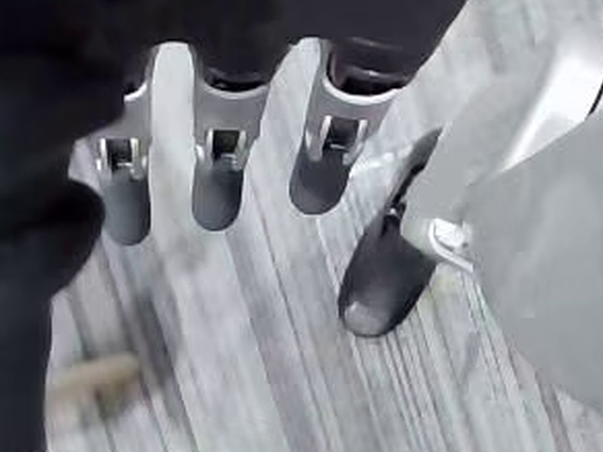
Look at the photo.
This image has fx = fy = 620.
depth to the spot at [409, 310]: 0.605 metres
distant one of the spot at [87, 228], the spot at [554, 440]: The spot at [554, 440]
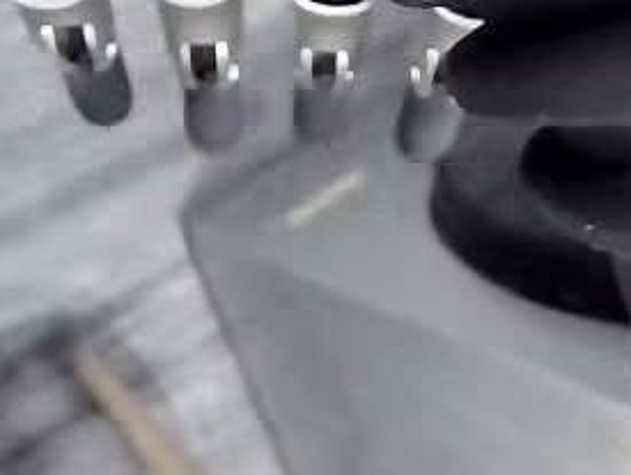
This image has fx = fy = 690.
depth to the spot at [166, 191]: 0.723 metres
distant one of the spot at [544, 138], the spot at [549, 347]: The spot at [549, 347]
